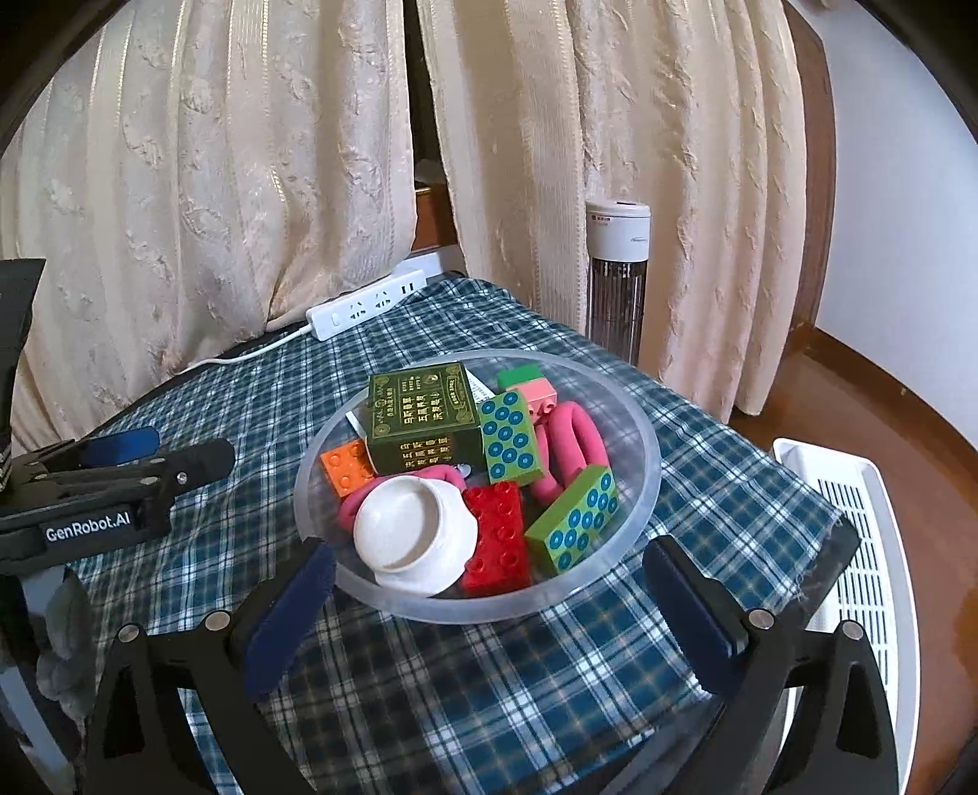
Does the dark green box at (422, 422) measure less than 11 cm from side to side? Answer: Yes.
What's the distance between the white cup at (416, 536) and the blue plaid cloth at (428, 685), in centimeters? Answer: 7.4 cm.
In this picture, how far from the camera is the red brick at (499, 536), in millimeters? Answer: 178 mm.
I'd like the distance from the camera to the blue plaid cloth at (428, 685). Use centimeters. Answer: 14.4 cm.
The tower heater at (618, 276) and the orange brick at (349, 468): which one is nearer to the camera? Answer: The orange brick.
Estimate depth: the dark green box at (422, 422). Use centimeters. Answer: 21.1 cm.
